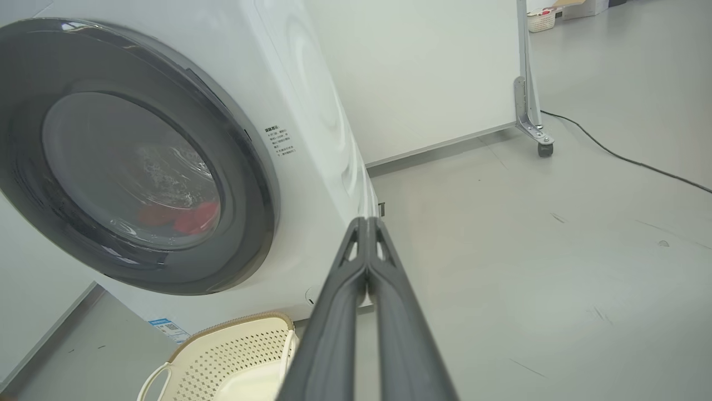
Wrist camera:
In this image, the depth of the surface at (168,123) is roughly 35.0 cm.
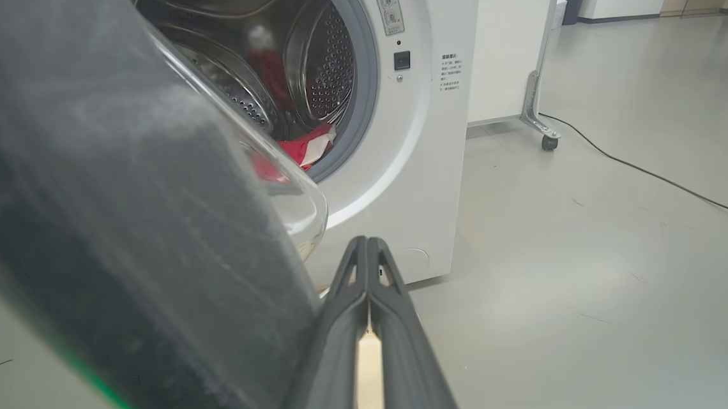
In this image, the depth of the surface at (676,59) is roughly 164.6 cm.
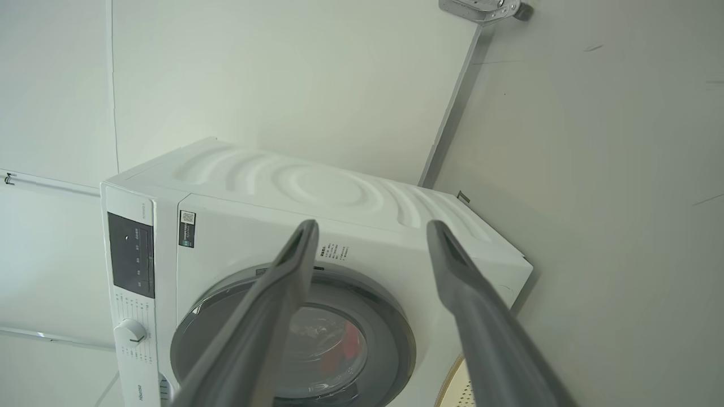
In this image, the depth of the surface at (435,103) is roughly 95.8 cm.
